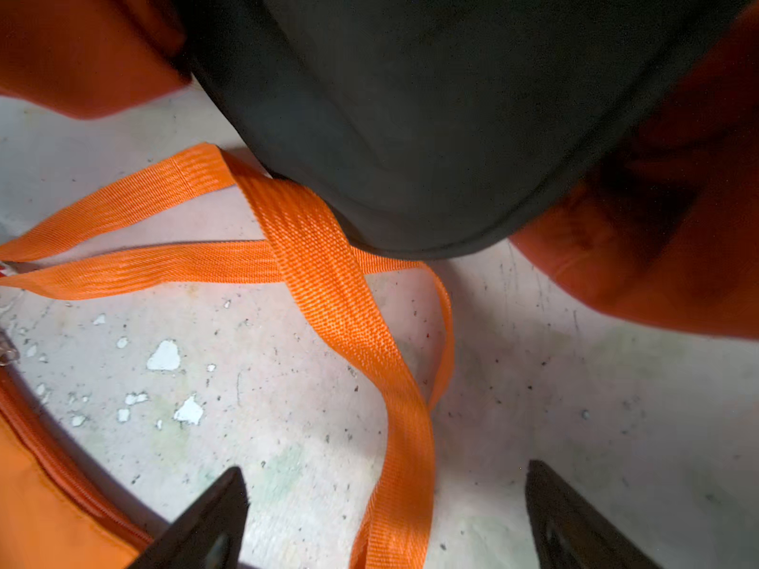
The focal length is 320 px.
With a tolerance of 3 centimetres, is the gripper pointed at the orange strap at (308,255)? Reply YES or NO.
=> NO
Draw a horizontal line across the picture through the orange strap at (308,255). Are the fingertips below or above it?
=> In the picture, the fingertips are below the orange strap at (308,255).
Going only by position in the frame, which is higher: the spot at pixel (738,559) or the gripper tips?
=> In the frame, the gripper tips appear higher than the spot at pixel (738,559).
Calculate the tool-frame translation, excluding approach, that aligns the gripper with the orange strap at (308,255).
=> Shift 2.5 centimetres to the left and 4.9 centimetres up.
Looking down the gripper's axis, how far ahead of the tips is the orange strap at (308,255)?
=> Something like 4.3 centimetres.
